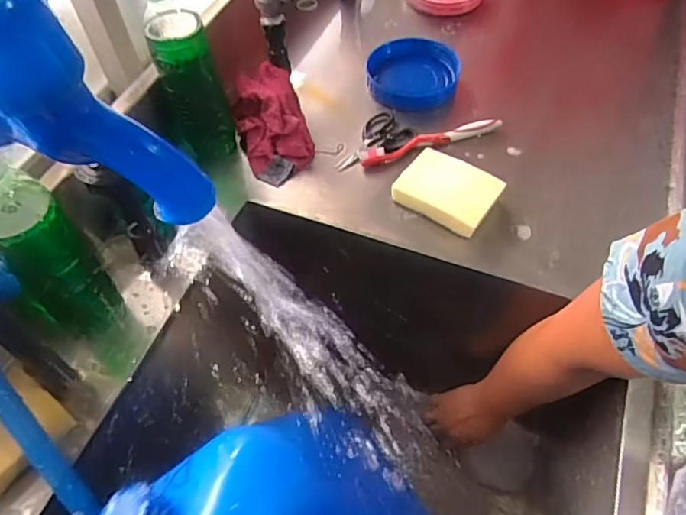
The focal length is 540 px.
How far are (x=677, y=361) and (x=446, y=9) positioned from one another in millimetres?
642

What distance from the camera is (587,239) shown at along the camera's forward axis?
0.575 metres

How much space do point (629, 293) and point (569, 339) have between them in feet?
0.375

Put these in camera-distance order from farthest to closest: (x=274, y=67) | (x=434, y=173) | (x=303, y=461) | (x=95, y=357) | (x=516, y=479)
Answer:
(x=516, y=479) > (x=274, y=67) > (x=434, y=173) > (x=95, y=357) > (x=303, y=461)

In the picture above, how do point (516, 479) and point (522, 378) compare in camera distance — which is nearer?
point (522, 378)

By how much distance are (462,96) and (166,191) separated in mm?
586

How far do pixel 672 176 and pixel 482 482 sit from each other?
465 mm

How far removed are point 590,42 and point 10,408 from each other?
834 millimetres

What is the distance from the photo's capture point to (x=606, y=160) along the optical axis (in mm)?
651

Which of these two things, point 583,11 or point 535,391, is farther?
point 583,11

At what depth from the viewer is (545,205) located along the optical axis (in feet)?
1.984

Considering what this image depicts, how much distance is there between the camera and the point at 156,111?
597mm

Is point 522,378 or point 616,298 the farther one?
point 522,378

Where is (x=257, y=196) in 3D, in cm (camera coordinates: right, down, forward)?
(-9.8, -7.0, 62.3)

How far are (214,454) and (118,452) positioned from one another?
257 mm

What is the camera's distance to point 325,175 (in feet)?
2.138

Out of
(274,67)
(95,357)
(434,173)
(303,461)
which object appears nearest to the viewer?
(303,461)

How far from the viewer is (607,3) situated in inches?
32.87

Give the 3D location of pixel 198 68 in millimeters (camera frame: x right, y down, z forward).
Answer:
(-154, -201, 576)

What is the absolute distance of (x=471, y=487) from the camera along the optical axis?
2.465ft

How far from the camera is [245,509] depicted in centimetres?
31.2

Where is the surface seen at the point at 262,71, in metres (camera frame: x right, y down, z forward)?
(-0.101, -0.233, 0.678)

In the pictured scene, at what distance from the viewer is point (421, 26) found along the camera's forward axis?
82.6 centimetres
